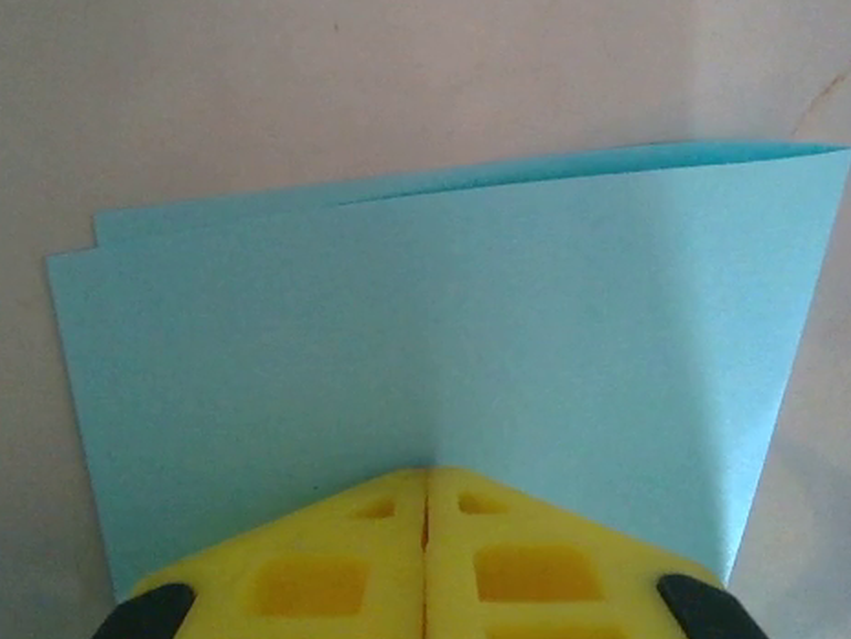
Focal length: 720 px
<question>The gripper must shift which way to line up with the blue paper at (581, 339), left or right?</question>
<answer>Right</answer>
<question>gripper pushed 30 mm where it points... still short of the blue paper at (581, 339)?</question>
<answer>No</answer>
